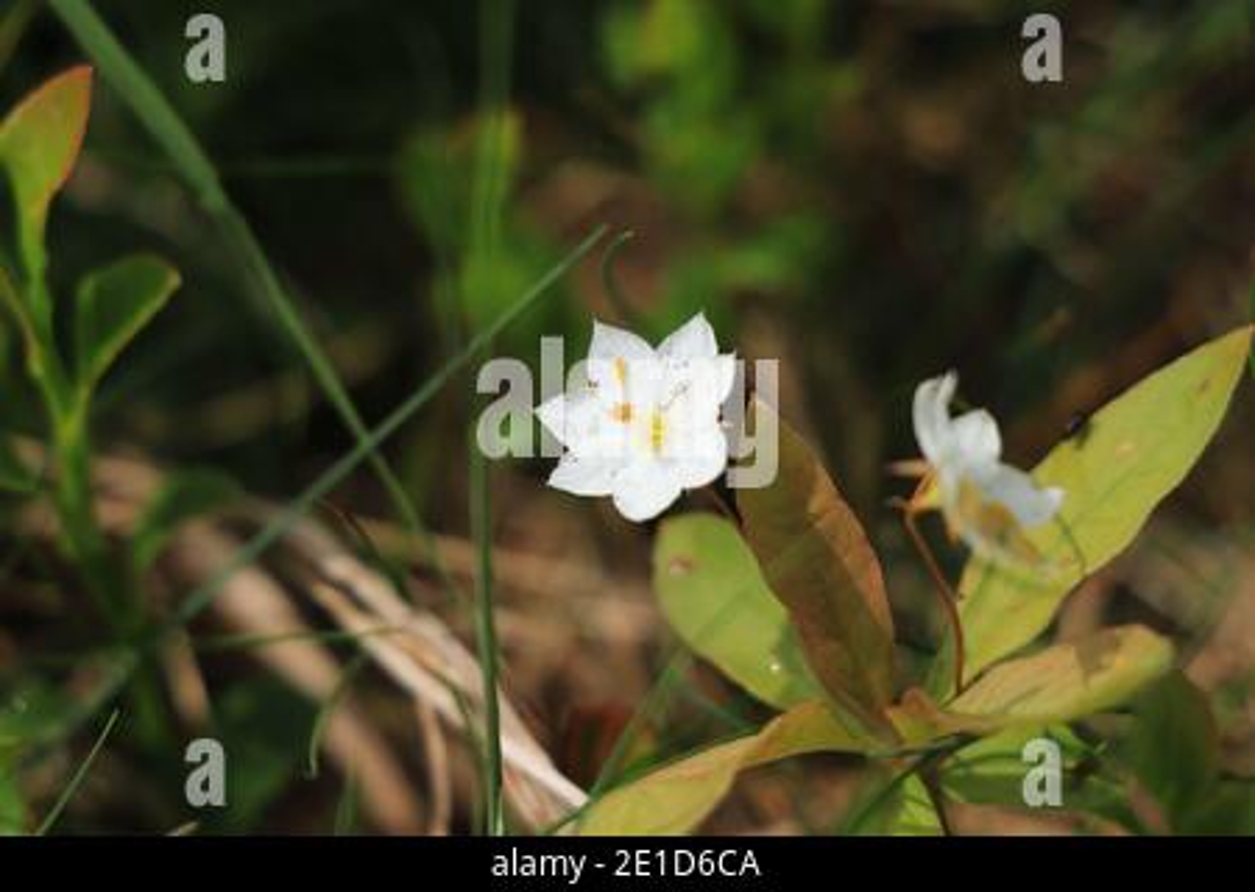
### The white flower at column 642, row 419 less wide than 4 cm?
yep

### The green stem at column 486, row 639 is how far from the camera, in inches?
Looks like 8.5 in.

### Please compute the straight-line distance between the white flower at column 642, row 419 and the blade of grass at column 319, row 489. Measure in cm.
The distance is about 3.2 cm.

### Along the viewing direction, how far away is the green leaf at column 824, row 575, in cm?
The green leaf at column 824, row 575 sits about 21.1 cm away.

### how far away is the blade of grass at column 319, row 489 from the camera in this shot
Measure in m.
Maybe 0.232 m.

